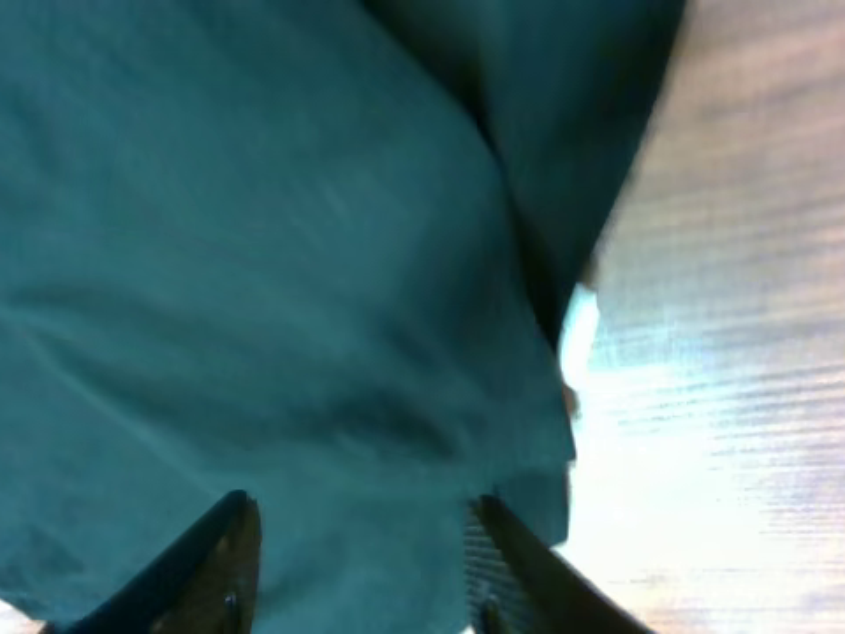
1. Still short of the black fabric at x=178, y=213 after the jaws advance 0.17 m straight ahead?
No.
2. Which way and how far, horizontally and vertically, to line the fingers up with the black fabric at x=178, y=213? Tell me briefly.
That's 0.052 m left and 0.029 m up.
